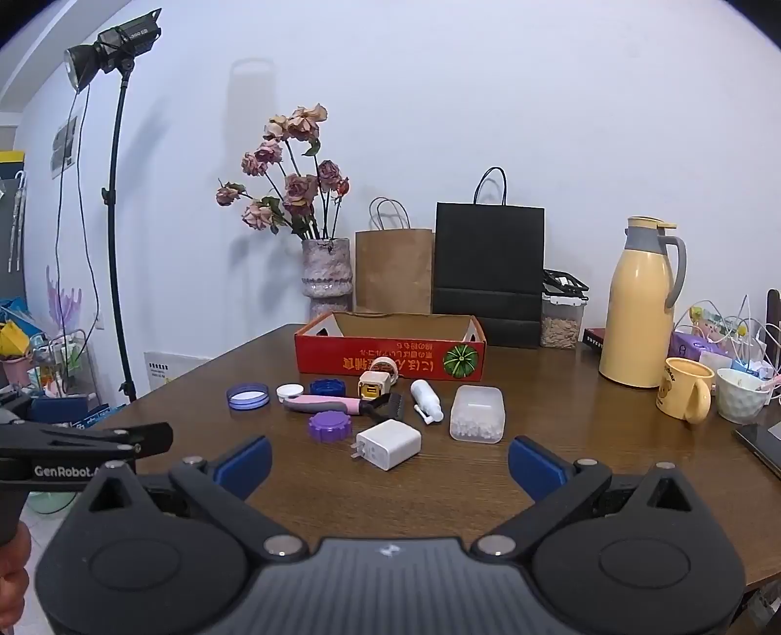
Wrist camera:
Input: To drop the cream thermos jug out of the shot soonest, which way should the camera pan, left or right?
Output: left
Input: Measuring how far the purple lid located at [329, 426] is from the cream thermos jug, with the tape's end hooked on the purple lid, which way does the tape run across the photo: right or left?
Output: right
